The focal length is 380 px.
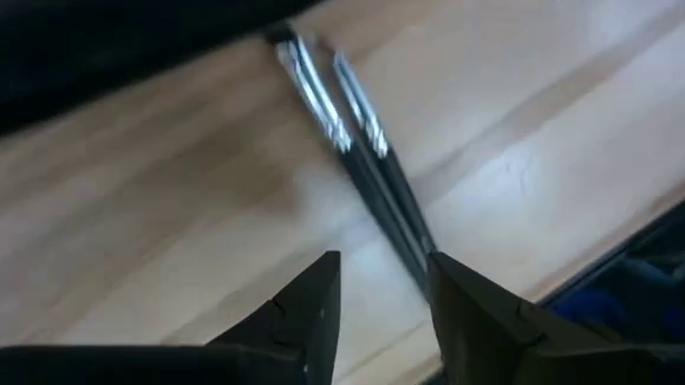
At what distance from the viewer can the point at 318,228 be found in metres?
0.130

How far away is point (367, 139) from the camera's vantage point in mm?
116

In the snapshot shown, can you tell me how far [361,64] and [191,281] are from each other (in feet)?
0.276

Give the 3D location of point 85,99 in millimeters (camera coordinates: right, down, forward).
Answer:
(-55, -20, 84)

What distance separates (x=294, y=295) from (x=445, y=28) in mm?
82

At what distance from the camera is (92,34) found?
0.078 m

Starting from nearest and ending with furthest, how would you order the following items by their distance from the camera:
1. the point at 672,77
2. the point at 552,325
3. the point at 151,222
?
the point at 552,325, the point at 151,222, the point at 672,77

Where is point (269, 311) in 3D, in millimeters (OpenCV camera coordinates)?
(-13, 22, 70)

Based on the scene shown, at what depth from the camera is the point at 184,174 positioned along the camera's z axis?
0.332 feet

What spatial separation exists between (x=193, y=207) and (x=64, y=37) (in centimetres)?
4.8

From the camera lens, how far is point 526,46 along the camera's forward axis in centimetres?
12.1

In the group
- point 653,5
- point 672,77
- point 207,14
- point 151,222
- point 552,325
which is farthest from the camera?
point 672,77

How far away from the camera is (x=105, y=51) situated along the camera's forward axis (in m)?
0.081

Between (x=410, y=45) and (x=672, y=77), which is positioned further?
(x=672, y=77)

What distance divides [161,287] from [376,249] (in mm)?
74

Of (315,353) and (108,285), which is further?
(108,285)

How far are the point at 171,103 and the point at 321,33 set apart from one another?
0.039 metres

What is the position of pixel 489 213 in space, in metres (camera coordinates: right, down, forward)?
(0.064, 0.009, 0.164)

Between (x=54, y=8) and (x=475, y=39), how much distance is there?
10.1cm

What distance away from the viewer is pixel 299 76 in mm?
98

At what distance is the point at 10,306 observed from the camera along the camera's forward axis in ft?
0.335

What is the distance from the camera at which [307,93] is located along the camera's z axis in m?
0.101

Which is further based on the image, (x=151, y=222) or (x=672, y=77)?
(x=672, y=77)
